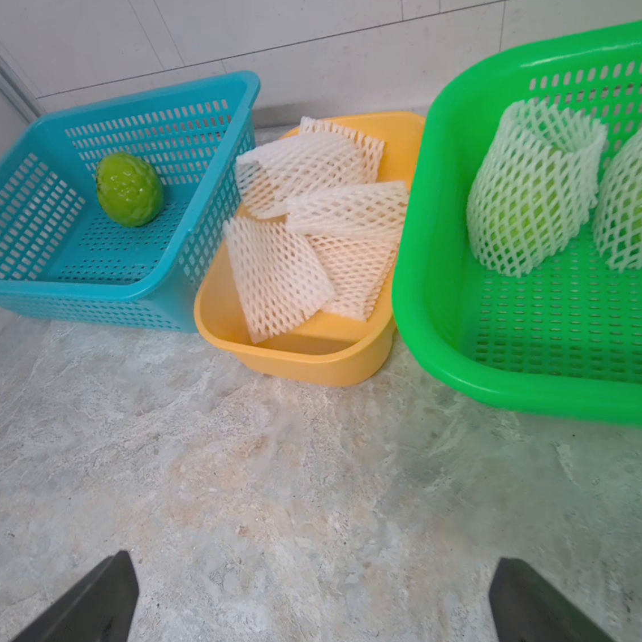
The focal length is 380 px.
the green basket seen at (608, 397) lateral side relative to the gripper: Right
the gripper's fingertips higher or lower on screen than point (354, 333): Lower
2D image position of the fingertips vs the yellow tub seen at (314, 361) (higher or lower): Lower
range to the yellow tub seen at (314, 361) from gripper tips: 6.5 inches
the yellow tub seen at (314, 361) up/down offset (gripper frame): Down by 1.1 inches
